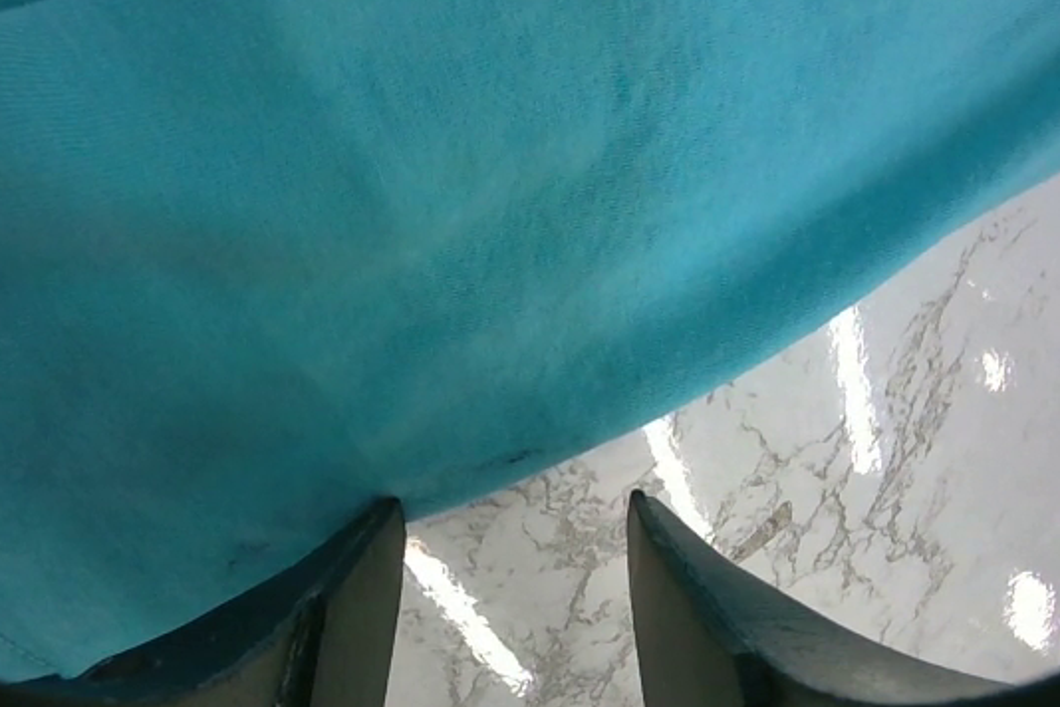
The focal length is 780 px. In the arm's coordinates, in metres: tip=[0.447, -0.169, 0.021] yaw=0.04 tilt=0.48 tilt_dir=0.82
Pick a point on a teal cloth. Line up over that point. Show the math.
Teal cloth: at (270, 231)
Where the gripper would land: (497, 491)
Error right in the image ≈ -0.035 m
Error up in the image ≈ 0.059 m
Image right, in the arm's axes = (cos(yaw), sin(yaw)) = (cos(0.04), sin(0.04)) = (0.999, 0.040)
Image up, in the arm's axes = (-sin(yaw), cos(yaw)) = (-0.040, 0.999)
Move = error right · image right + error up · image up = -0.035 · (0.999, 0.040) + 0.059 · (-0.040, 0.999) = (-0.037, 0.058) m
New position = tip + move = (0.447, -0.169) + (-0.037, 0.058) = (0.410, -0.111) m
Distance to move = √((-0.037)² + 0.058²) = 0.069 m
Lined up before moving (within 0.02 m)? 0.069 ≥ 0.02, so no
